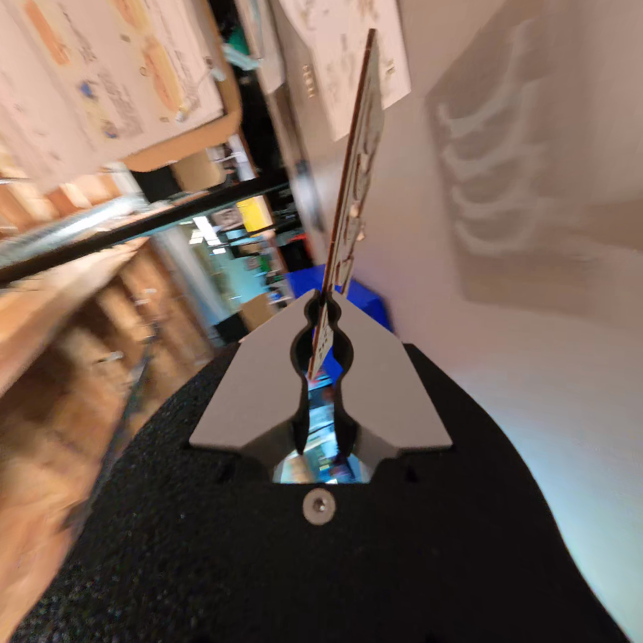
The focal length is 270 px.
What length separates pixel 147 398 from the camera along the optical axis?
453.6cm

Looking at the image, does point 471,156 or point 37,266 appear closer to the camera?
point 471,156

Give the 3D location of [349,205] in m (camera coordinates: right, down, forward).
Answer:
(0.014, -0.060, 0.140)

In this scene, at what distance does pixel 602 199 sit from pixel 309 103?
1.235ft

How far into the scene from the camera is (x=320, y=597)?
4.0cm

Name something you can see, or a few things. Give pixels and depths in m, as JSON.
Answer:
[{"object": "laser-cut wooden sheet", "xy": [358, 167], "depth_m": 0.135}, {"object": "blue bin", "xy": [365, 299], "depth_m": 0.412}, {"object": "grey counter", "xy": [521, 348], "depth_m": 0.195}]

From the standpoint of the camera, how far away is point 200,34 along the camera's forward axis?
320mm

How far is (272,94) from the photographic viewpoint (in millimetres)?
509

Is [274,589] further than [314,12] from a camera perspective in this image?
No

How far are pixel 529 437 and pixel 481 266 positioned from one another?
151 millimetres

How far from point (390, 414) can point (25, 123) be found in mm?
709

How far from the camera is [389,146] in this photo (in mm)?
242

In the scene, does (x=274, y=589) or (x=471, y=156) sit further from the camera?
(x=471, y=156)

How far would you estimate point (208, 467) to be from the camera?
0.060 m

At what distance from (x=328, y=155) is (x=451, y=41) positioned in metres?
0.251

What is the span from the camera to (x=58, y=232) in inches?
113.90

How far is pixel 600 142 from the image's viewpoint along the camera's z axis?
0.364 ft

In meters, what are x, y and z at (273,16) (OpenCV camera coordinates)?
(-0.064, -0.408, 0.361)
